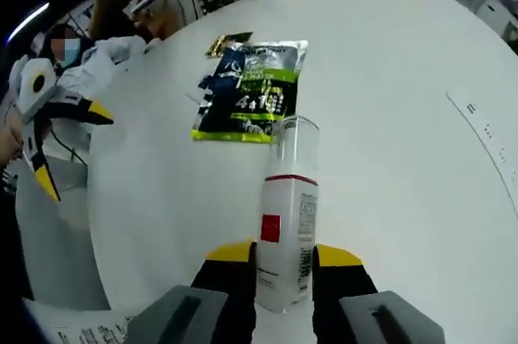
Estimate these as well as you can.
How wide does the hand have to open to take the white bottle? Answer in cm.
3 cm
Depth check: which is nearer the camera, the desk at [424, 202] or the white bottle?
the white bottle
